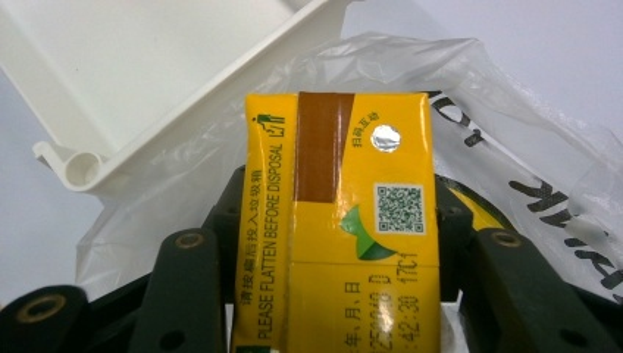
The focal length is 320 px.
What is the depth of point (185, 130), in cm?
15.5
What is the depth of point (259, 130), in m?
0.08
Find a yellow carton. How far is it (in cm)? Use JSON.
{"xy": [338, 269], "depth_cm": 7.1}
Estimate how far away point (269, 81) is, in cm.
17.3
